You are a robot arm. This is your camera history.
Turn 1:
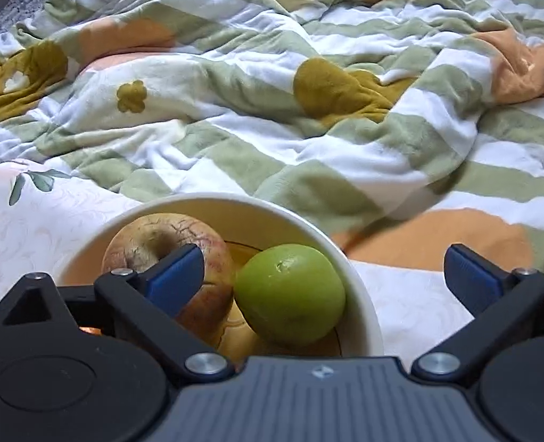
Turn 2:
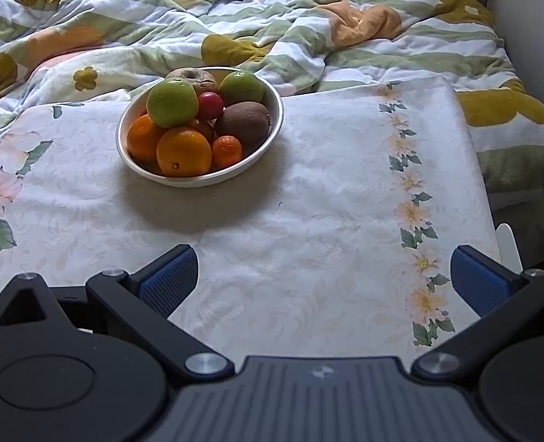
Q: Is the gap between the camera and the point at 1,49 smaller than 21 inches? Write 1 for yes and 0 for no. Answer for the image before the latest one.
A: 0
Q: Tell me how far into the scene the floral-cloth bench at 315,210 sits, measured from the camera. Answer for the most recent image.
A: ~15.3 inches
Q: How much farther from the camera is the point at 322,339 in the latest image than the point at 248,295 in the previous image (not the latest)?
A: 5.3 inches
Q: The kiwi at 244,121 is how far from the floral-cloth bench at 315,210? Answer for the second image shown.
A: ~4.8 inches
